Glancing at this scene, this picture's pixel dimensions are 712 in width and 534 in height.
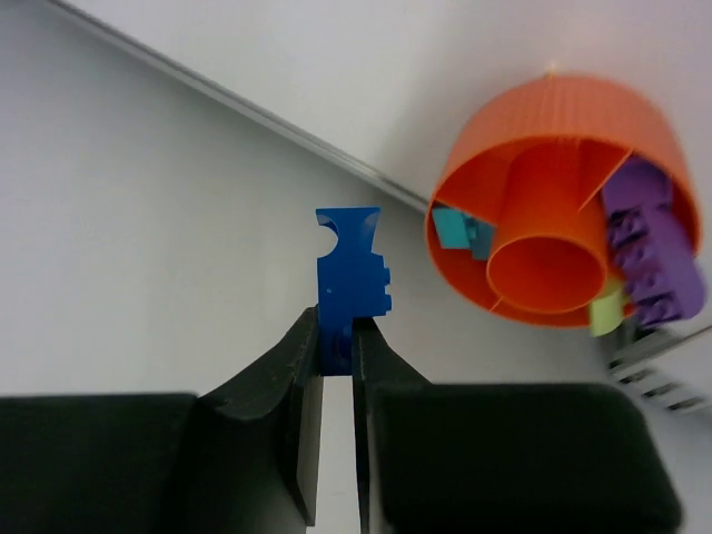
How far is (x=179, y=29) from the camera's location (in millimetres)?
342

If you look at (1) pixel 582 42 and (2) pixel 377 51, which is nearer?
(1) pixel 582 42

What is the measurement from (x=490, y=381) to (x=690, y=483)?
0.23 metres

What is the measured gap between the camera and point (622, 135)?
0.20m

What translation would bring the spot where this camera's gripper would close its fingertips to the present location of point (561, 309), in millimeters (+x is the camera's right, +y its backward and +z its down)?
(124, -103, 6)

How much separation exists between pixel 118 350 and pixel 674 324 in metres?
0.46

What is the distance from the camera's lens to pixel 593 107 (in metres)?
0.22

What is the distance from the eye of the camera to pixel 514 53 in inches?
10.74

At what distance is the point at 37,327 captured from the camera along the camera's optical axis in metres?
0.30

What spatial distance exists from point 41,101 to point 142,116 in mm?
86

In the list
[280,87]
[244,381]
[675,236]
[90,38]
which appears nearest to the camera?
[244,381]

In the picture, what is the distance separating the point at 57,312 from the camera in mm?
313

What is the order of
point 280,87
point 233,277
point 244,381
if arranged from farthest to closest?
1. point 233,277
2. point 280,87
3. point 244,381

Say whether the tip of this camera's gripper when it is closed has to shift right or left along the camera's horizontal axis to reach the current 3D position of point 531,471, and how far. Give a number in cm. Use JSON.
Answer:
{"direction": "right", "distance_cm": 1.9}

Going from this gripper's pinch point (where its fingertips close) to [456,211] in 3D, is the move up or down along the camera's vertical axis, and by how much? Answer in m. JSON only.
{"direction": "up", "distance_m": 0.052}

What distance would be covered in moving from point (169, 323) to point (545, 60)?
32.1 cm

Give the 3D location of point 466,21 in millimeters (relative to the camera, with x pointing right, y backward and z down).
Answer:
(66, -269, -153)

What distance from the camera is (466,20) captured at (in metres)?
0.27

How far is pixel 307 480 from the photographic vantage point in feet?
0.32

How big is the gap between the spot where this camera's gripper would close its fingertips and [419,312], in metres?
0.28

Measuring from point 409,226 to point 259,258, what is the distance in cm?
16.1

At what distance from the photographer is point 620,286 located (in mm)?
249

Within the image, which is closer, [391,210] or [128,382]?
[128,382]

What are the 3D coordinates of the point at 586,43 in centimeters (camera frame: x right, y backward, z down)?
(13.4, -25.6, -13.2)

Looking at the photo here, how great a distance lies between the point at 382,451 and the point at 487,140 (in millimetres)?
215

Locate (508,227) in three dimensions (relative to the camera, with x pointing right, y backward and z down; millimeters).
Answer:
(81, -238, -22)

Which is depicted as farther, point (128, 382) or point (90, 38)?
point (90, 38)
